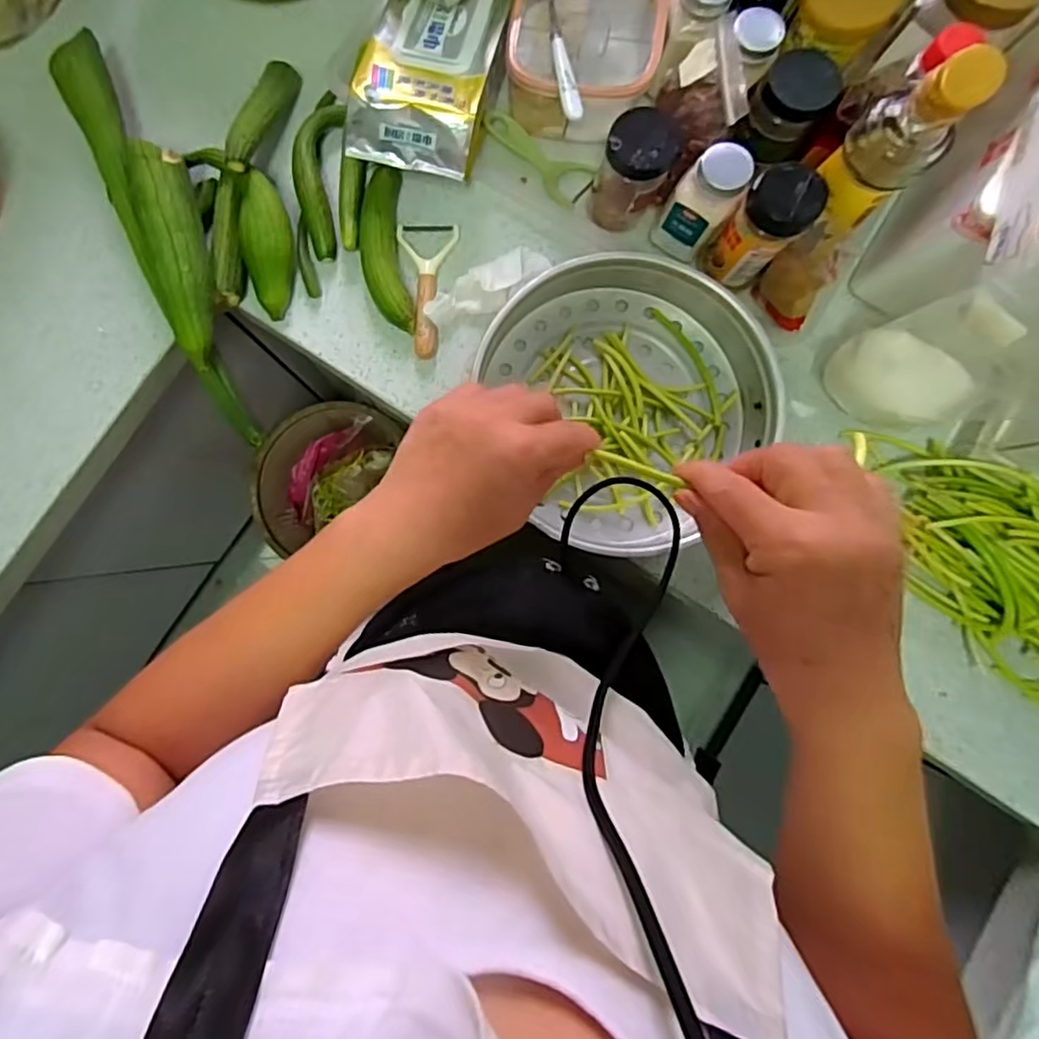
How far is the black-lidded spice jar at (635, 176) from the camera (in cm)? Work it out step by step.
Endpoints: (658, 108), (604, 229)
Physical size: about 11.9 cm
Size in the image = sqrt((658 - 604)^2 + (229 - 108)^2) = 133 px
Focal length: about 640 px
Distance from the camera = focal length * physical size / size in the image = 640 * 11.9 / 133 = 57.3 cm
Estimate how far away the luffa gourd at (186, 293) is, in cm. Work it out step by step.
Endpoints: (149, 143), (229, 422)
Physical size: about 27.0 cm
Size in the image = sqrt((229 - 149)^2 + (422 - 143)^2) = 290 px
Distance from the camera = focal length * physical size / size in the image = 640 * 27.0 / 290 = 59.6 cm
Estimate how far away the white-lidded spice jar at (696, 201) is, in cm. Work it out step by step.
Endpoints: (745, 148), (660, 250)
Physical size: about 11.8 cm
Size in the image = sqrt((745 - 660)^2 + (250 - 148)^2) = 133 px
Distance from the camera = focal length * physical size / size in the image = 640 * 11.8 / 133 = 56.8 cm
